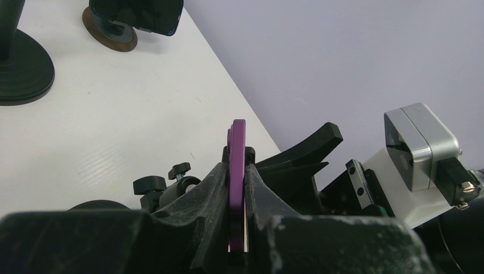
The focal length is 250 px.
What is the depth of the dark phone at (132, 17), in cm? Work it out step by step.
Real size ~ 13.2 cm
Edges: (101, 17), (179, 17)
Apparent size = 179 - 101 = 78 px
Distance = focal length * real size / apparent size = 250 * 13.2 / 78 = 42.3 cm
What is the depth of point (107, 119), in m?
0.369
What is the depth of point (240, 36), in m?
0.686
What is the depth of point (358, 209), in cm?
19.1
